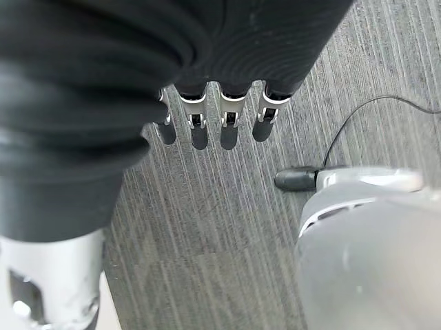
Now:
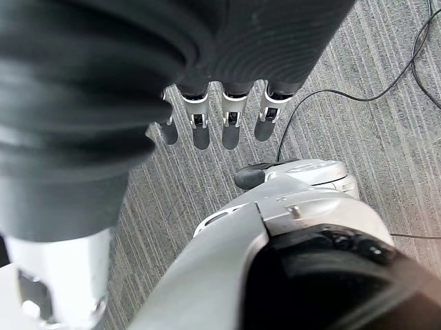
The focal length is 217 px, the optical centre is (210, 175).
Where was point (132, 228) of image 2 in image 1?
[163, 216]
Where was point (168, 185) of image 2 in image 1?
[203, 178]
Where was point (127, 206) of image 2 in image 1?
[160, 194]
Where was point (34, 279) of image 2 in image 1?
moved
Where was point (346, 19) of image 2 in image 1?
[419, 24]
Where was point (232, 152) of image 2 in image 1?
[275, 151]
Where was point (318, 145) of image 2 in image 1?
[372, 154]
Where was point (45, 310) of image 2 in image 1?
moved
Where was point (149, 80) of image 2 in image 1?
on the gripper
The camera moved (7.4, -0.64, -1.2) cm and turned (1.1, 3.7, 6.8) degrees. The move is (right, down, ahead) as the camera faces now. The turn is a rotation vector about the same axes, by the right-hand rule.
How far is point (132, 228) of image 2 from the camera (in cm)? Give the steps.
Match in image 1: (163, 216)
Lens distortion: small
With the camera's turn undone = (163, 216) rotated by (-1.1, -3.7, -6.8) degrees = (153, 227)
Shift in x = 153 - 132 = 21 px
Pixels from centre = 153 - 210 = -57 px
Depth = (focal length * move right - pixels from centre * move ahead) / shift = (217 * 7.4 - (-57) * (-1.2)) / 21 = (1605.8 - 68.4) / 21 = 1537.4 / 21 = 73.2 cm
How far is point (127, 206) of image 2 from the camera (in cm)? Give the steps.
Match in image 1: (160, 194)
Lens distortion: small
With the camera's turn undone = (160, 194) rotated by (-1.1, -3.7, -6.8) degrees = (148, 205)
Shift in x = 148 - 127 = 21 px
Pixels from centre = 148 - 210 = -62 px
Depth = (focal length * move right - pixels from centre * move ahead) / shift = (217 * 7.4 - (-62) * (-1.2)) / 21 = (1605.8 - 74.4) / 21 = 1531.4 / 21 = 72.9 cm
